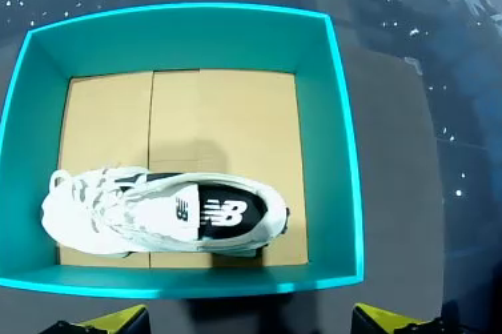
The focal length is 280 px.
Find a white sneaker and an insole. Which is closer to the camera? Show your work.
White sneaker: pixel (119, 212), depth ≈ 26.4 cm
Insole: pixel (232, 212), depth ≈ 32.0 cm
Depths: 26.4 < 32.0
Closer to the camera: white sneaker
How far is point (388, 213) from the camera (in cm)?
40.9
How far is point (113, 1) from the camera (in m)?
0.370
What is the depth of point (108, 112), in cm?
35.2
